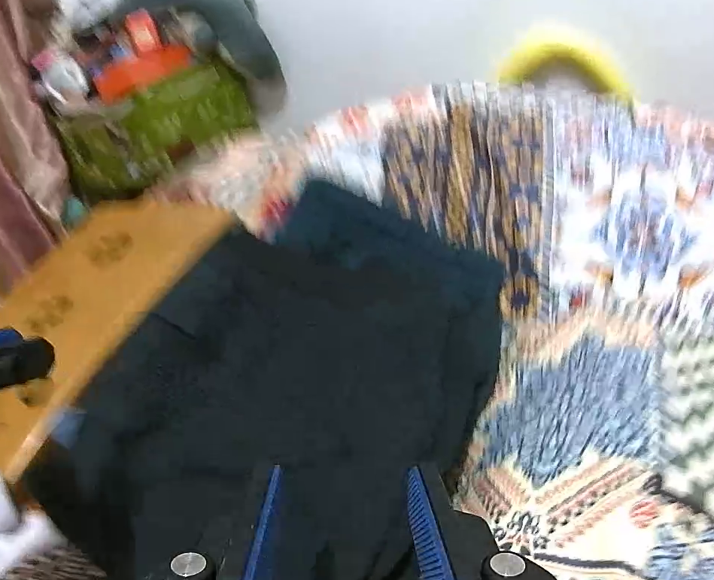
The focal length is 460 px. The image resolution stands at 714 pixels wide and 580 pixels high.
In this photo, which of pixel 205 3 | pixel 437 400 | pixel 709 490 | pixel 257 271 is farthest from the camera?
pixel 205 3

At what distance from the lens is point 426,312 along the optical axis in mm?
334

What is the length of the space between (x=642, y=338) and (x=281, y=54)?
1.447m

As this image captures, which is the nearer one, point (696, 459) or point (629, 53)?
point (696, 459)

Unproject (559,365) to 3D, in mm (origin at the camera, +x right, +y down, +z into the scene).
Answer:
(126, 43, 267)

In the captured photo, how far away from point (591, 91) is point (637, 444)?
1155mm

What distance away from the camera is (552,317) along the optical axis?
0.329m

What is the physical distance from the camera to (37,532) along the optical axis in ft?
0.865

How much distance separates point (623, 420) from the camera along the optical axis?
199 millimetres

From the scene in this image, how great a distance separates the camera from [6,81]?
116.2 centimetres

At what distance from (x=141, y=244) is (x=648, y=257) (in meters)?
0.625

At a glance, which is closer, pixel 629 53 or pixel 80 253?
pixel 80 253

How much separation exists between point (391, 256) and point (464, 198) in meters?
0.143

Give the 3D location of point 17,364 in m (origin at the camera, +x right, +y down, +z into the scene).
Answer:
(-0.148, 0.026, 0.162)

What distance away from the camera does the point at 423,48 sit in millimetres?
1196

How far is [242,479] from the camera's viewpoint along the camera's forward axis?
247 millimetres

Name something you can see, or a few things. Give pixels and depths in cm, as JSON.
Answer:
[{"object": "pants", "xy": [315, 356], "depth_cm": 31.2}]

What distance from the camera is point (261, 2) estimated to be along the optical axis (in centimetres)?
127.0
